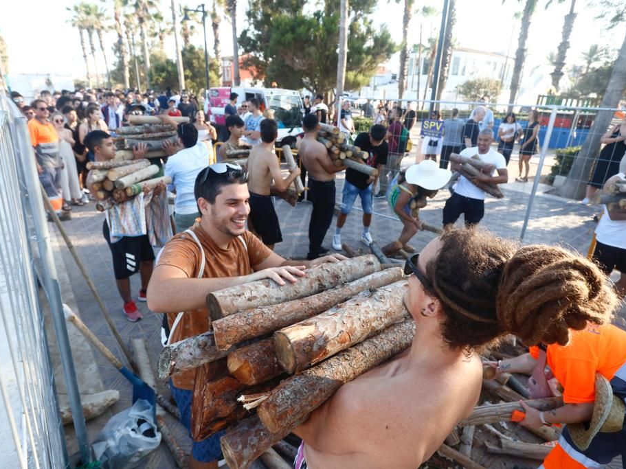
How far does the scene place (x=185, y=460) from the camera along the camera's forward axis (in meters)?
2.67

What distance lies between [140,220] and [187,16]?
33.7 m

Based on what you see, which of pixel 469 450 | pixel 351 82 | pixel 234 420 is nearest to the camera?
pixel 234 420

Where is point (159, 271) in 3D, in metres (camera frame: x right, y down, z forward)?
(-0.83, 0.20, 1.98)

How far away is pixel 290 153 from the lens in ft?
21.9

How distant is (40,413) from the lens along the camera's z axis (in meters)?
1.43

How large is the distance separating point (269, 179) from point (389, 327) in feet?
12.5

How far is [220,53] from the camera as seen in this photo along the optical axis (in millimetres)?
35578

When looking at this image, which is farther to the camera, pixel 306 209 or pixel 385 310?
pixel 306 209

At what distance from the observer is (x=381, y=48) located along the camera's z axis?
25.2m

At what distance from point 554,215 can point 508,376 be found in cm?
691

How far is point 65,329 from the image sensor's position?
2.09 meters

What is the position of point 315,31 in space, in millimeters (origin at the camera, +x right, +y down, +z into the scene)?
(109, -12649, 23307)

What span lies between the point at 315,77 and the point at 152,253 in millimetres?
23659

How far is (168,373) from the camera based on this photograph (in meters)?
1.60

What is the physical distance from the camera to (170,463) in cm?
272

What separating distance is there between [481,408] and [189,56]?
135ft

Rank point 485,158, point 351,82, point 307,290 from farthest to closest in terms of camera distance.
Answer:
point 351,82
point 485,158
point 307,290

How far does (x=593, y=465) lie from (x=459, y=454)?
0.83m

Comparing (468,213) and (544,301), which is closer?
(544,301)

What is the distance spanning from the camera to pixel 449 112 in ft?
63.3

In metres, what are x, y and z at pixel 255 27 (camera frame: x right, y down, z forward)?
(-4.13, -14.76, 26.46)

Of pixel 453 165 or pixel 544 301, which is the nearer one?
pixel 544 301
